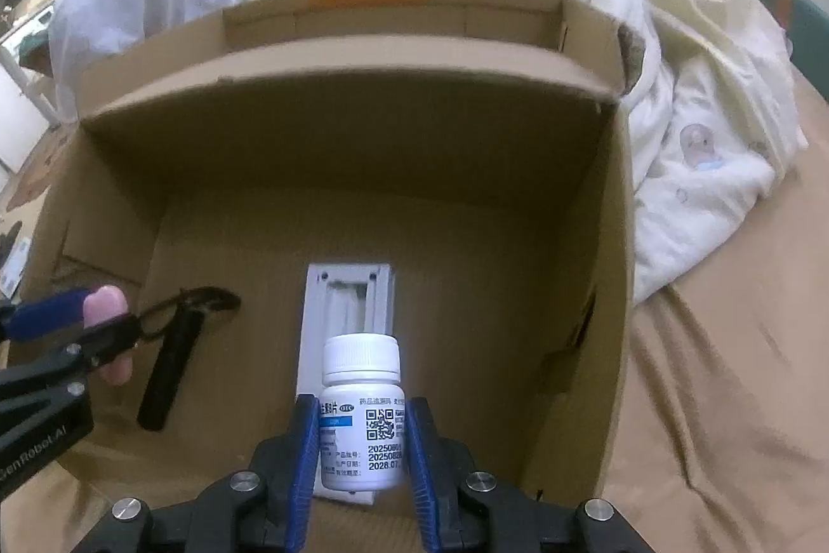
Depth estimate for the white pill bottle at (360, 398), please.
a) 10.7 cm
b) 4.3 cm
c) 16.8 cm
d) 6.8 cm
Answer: a
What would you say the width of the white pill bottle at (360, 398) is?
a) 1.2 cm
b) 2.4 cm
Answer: b
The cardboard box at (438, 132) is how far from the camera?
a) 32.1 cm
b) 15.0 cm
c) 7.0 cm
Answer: b
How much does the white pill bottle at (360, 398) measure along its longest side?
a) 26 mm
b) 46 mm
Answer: b
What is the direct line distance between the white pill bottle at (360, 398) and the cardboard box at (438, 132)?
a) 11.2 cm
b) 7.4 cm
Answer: a
